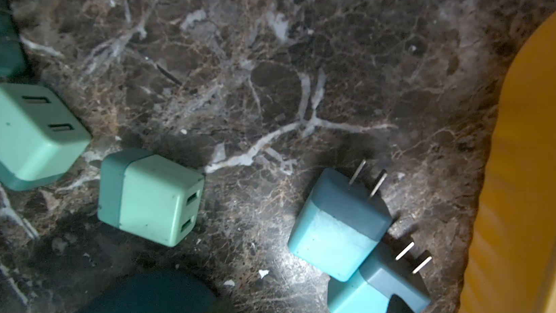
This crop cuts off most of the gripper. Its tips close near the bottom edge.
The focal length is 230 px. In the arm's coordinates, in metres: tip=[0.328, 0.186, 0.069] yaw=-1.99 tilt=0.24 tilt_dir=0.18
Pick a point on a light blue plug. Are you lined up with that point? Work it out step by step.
Light blue plug: at (342, 223)
Going straight down, the gripper lands at: (316, 254)
Error right in the picture ~ 0.013 m
Error up in the picture ~ 0.019 m
Picture right, in the arm's axes = (cos(yaw), sin(yaw)) = (cos(-1.99), sin(-1.99)) = (-0.407, -0.913)
Picture up, in the arm's axes = (-sin(yaw), cos(yaw)) = (0.913, -0.407)
Move = error right * picture right + error up * picture up = 0.013 * (-0.407, -0.913) + 0.019 * (0.913, -0.407) = (0.012, -0.020) m
Target = tip + move = (0.328, 0.186) + (0.012, -0.020) = (0.340, 0.166) m
Distance to move = sqrt(0.012**2 + (-0.020)**2) = 0.023 m
Lined up (within 0.02 m)? 0.023 >= 0.02, so no
